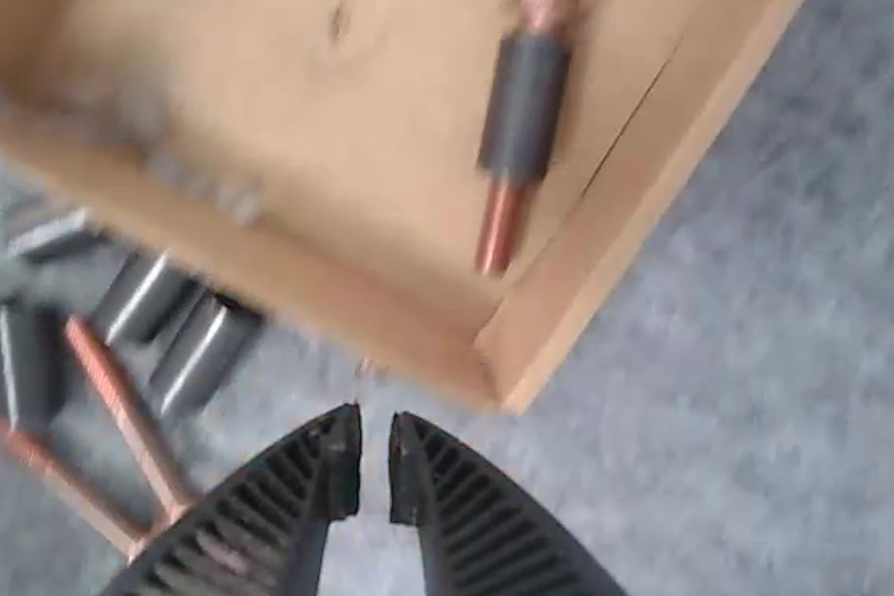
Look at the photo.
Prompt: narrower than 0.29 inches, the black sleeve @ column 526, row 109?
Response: no

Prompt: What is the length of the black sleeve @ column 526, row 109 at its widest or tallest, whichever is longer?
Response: 1.4 inches

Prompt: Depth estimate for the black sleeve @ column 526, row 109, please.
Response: 7.3 inches

